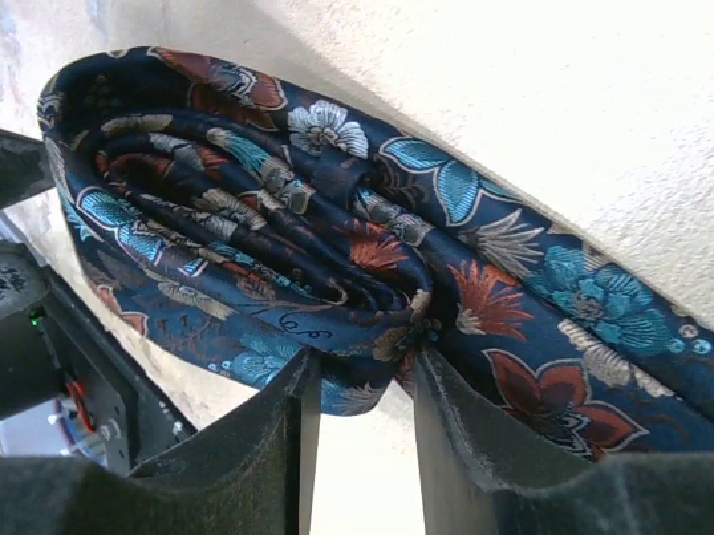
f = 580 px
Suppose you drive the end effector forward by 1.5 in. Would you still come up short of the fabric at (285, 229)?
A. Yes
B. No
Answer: B.
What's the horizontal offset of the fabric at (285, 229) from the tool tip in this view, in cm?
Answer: 2.0 cm to the left
